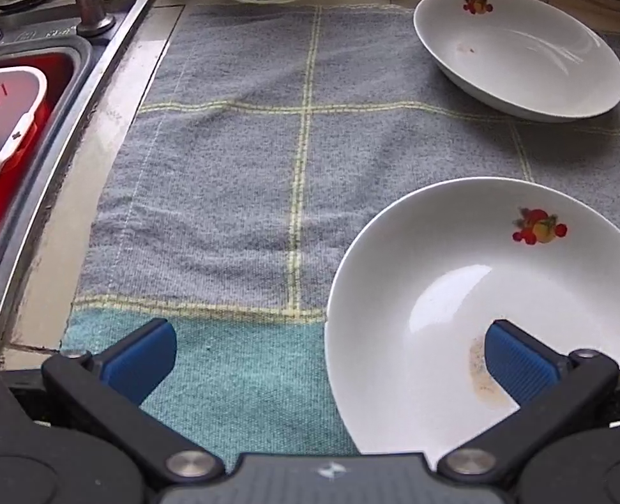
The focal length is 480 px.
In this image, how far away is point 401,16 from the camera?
38.6cm

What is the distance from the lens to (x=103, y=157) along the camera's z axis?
301 millimetres

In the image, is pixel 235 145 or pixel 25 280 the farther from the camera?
pixel 235 145

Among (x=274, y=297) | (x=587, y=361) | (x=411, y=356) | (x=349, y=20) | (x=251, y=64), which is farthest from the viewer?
(x=349, y=20)

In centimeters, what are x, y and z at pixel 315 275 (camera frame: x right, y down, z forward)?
(0.3, 1.2, 24.5)

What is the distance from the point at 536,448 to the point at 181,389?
18.2cm

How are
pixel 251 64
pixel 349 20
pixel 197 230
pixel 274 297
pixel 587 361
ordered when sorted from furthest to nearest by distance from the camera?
1. pixel 349 20
2. pixel 251 64
3. pixel 197 230
4. pixel 274 297
5. pixel 587 361

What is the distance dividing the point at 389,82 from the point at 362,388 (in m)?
0.233

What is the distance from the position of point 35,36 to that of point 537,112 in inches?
19.44

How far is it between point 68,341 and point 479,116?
30.4 cm

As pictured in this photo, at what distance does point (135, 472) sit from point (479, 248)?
22.3 cm

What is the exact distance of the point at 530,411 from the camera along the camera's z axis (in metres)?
0.073

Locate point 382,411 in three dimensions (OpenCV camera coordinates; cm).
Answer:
(3.0, 6.7, 19.2)

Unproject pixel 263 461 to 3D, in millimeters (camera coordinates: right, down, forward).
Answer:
(-7, 30, 64)

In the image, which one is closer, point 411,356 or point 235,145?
point 411,356

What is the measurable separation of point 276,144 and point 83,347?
17.4 centimetres

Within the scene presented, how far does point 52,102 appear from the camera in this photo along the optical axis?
1.171 ft

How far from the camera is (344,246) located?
253mm

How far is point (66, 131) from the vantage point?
0.306 metres

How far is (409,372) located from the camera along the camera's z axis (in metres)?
0.210

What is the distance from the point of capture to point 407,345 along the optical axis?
21.8 cm

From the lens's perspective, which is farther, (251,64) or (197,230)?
(251,64)

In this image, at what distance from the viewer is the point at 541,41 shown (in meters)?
0.367
